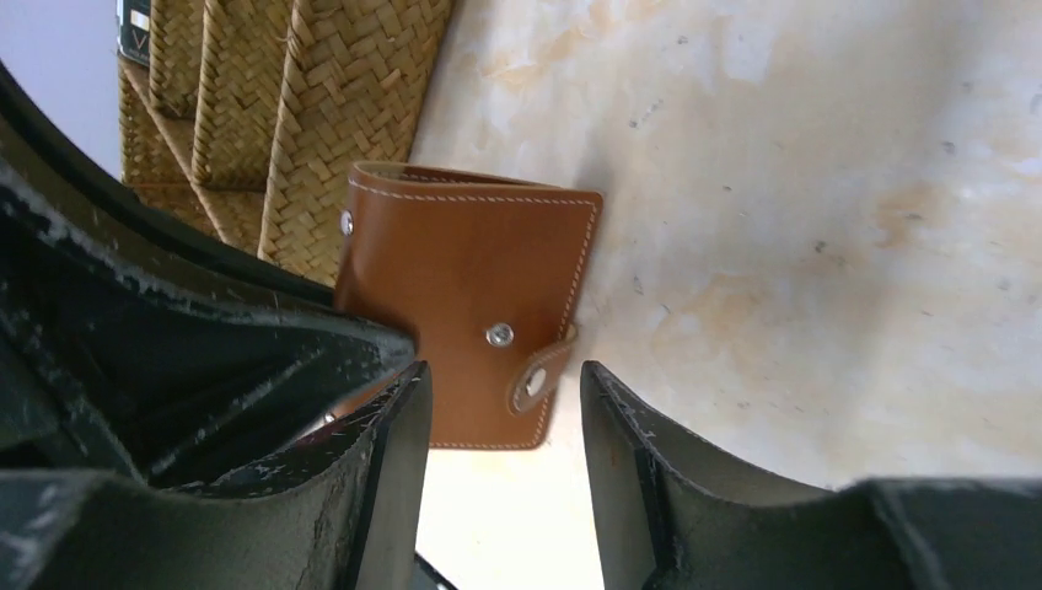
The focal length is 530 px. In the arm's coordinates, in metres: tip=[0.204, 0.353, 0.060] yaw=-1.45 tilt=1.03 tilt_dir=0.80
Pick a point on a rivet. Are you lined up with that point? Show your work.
Rivet: at (500, 332)
Going straight down, the gripper lands at: (607, 346)
Error right in the picture ≈ -0.023 m
Error up in the picture ≈ 0.005 m
Picture right, in the arm's axes = (cos(yaw), sin(yaw)) = (cos(-1.45), sin(-1.45)) = (0.121, -0.993)
Picture up, in the arm's axes = (-sin(yaw), cos(yaw)) = (0.993, 0.121)
Move = error right × picture right + error up × picture up = -0.023 × (0.121, -0.993) + 0.005 × (0.993, 0.121) = (0.002, 0.023) m
New position = tip + move = (0.204, 0.353) + (0.002, 0.023) = (0.206, 0.376) m
Length of the move = √(0.002² + 0.023²) = 0.023 m
Lined up (within 0.02 m)? 0.023 ≥ 0.02, so no
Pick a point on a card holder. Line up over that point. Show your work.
Card holder: at (468, 245)
Going straight down, the gripper lands at: (607, 346)
Error right in the picture ≈ -0.017 m
Error up in the picture ≈ 0.034 m
Picture right, in the arm's axes = (cos(yaw), sin(yaw)) = (cos(-1.45), sin(-1.45)) = (0.121, -0.993)
Picture up, in the arm's axes = (-sin(yaw), cos(yaw)) = (0.993, 0.121)
Move = error right × picture right + error up × picture up = -0.017 × (0.121, -0.993) + 0.034 × (0.993, 0.121) = (0.032, 0.021) m
New position = tip + move = (0.204, 0.353) + (0.032, 0.021) = (0.236, 0.374) m
Length of the move = √(0.032² + 0.021²) = 0.038 m
Lined up already (within 0.02 m)? 0.038 ≥ 0.02, so no
